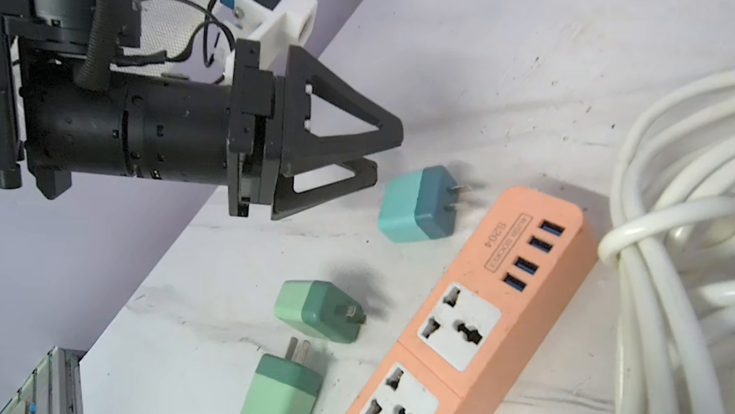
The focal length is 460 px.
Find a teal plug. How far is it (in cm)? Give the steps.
Location: (415, 217)
Endpoints: (380, 209), (454, 200)
Apparent span = √((454 − 380)² + (209 − 200)²) = 75 px
Real span ≈ 4.9 cm
Distance = focal length × real span ÷ apparent span = 460 × 4.9 ÷ 75 = 30.1 cm
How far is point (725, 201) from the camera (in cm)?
17.0
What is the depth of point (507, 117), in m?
0.320
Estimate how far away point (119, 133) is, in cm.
24.3
